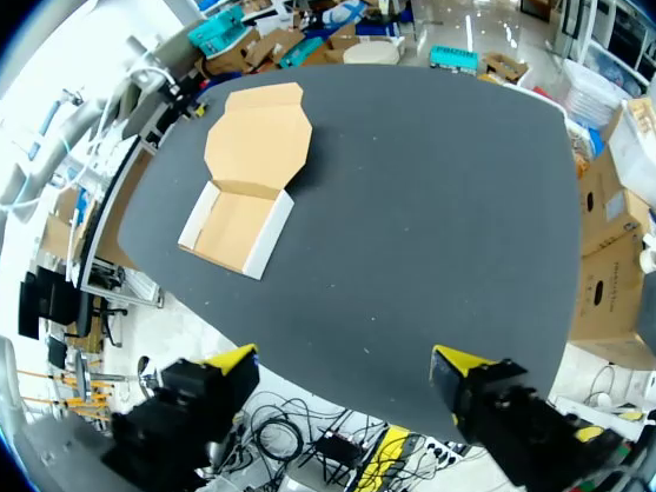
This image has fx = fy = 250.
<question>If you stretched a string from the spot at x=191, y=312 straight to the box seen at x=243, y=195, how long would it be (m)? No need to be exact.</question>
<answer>1.25 meters</answer>
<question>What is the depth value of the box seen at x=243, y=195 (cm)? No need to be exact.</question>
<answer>46 centimeters</answer>
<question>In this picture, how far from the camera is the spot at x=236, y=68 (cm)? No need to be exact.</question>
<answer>157 centimeters</answer>
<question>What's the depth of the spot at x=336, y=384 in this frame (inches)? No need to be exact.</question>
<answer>12 inches</answer>
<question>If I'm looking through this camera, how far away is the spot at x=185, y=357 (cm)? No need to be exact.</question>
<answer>128 centimeters</answer>
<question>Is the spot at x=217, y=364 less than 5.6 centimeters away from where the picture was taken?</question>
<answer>No</answer>
